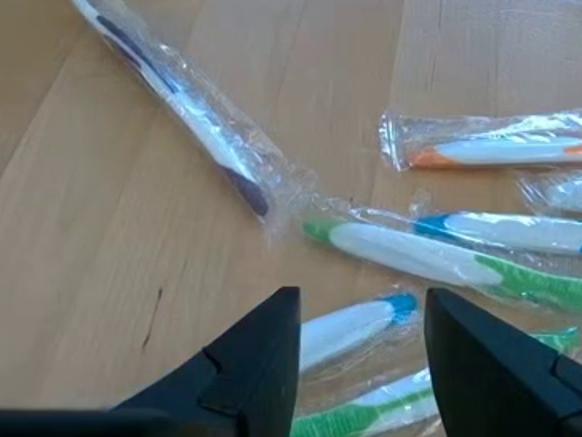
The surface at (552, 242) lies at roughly 18.4 cm from the camera.
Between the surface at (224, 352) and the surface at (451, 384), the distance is 4.1 cm.
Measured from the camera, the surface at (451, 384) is 8.8 cm away.
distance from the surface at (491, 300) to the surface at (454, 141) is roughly 6.6 cm
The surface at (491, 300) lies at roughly 17.9 cm from the camera.
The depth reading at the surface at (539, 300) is 17.6 cm.
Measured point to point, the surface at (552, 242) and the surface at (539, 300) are 2.3 cm apart.
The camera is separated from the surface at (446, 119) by 21.7 cm.
